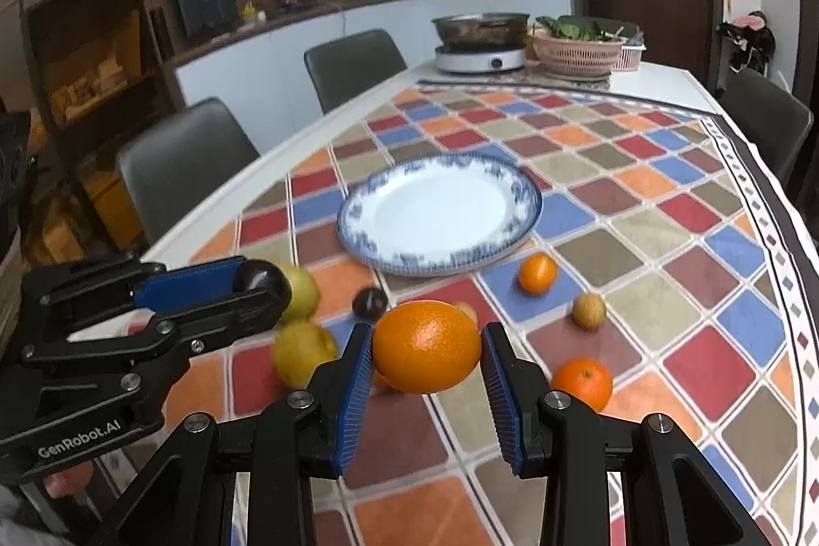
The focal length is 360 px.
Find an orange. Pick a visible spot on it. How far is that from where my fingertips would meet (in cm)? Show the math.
Where the fingertips would meet: at (430, 335), depth ≈ 12.9 cm
Orange: at (427, 346), depth ≈ 10.3 cm
Forward = object depth - fingertip depth = 10.3 - 12.9 = -2.6 cm
Right of the fingertips ≈ -0.1 cm
Down from the fingertips ≈ -0.4 cm
Total distance = √(forward² + right² + down²) = √((-2.6)² + (-0.1)² + (-0.4)²) = 2.6 cm
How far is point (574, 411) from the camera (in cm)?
6.7
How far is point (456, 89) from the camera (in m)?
0.748
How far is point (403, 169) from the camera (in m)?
0.448
